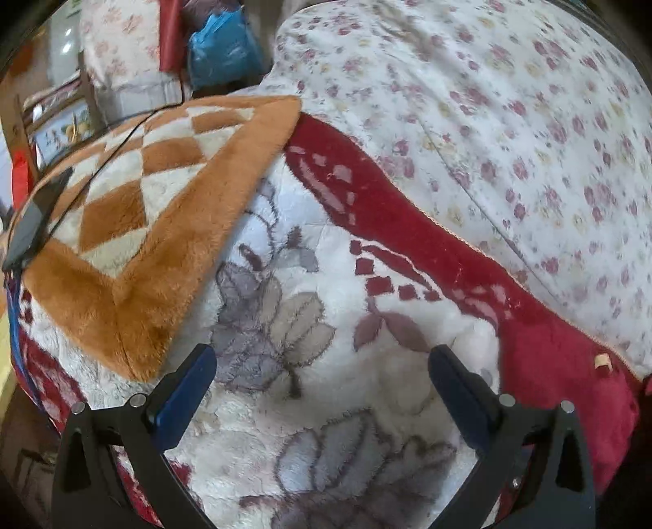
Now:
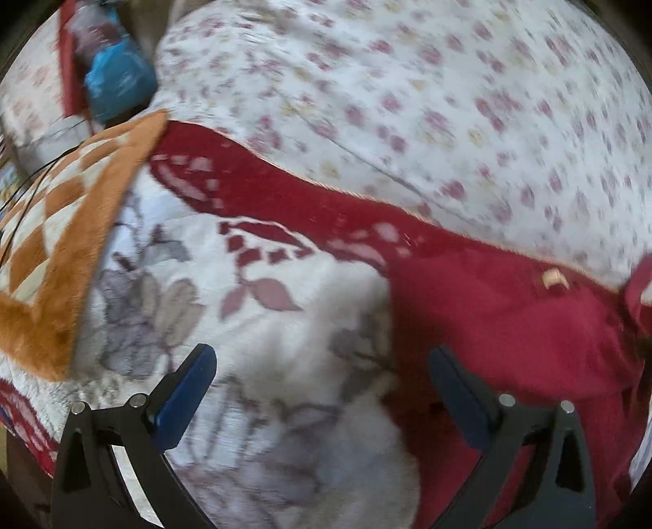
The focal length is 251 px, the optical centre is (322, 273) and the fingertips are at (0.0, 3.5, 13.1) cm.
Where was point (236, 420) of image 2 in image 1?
[368, 452]
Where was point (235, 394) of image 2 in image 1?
[370, 427]
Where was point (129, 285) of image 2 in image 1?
[255, 287]
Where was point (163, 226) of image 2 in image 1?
[301, 230]
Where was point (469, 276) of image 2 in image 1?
[553, 348]
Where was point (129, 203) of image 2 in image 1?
[264, 192]
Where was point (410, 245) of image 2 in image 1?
[511, 309]
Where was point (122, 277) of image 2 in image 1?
[247, 276]
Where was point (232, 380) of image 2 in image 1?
[367, 413]
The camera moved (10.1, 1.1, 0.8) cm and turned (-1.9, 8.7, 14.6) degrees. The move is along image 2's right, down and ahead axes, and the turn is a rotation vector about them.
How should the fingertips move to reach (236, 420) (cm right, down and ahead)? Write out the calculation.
In image 1: (368, 452)
Lens distortion: too large to triangulate
Depth by eye ≈ 14.2 cm
Right of the camera ≈ -5.9 cm
Down from the camera ≈ 10.1 cm
From the fingertips = (right, down, depth) - fingertips = (-5.9, 10.1, 14.2) - (0.0, 3.5, 13.1) = (-5.9, 6.6, 1.1) cm
Between the fingers? no
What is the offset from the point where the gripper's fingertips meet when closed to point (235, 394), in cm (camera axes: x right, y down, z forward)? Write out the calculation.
In image 1: (370, 427)
Lens distortion: too large to triangulate
Depth by eye ≈ 15.7 cm
Right of the camera ≈ -6.3 cm
Down from the camera ≈ 8.8 cm
From the fingertips = (right, down, depth) - fingertips = (-6.3, 8.8, 15.7) - (0.0, 3.5, 13.1) = (-6.3, 5.3, 2.6) cm
Between the fingers? no
